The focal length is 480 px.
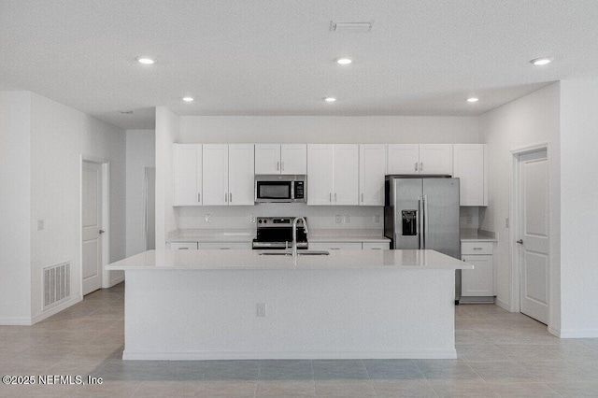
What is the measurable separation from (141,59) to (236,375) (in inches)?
105

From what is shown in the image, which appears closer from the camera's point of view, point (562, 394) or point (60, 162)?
point (562, 394)

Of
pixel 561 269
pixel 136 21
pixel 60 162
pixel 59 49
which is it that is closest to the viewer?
pixel 136 21

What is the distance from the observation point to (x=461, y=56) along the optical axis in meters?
4.00

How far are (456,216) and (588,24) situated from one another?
125 inches

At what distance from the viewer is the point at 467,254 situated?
244 inches

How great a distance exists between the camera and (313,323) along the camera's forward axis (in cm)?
410

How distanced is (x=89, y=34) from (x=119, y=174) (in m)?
4.54

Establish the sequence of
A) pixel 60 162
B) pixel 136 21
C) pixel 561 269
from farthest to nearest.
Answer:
pixel 60 162 > pixel 561 269 > pixel 136 21

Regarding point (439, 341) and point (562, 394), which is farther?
point (439, 341)

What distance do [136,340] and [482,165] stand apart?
479 cm

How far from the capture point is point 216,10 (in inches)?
119

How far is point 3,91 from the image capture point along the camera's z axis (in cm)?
523

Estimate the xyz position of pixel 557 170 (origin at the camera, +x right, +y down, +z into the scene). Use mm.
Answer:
(2569, -283, 4797)

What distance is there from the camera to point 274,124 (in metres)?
6.75

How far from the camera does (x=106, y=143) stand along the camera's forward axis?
286 inches

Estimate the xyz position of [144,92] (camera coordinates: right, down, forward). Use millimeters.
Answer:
(-1705, -1169, 5320)

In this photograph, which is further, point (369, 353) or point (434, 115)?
point (434, 115)

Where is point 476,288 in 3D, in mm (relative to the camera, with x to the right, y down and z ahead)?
(2290, 1148, 6207)

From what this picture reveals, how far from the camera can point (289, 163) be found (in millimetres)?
6422

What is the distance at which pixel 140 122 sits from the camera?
285 inches

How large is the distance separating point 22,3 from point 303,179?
4075mm

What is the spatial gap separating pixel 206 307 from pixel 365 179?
3.13m
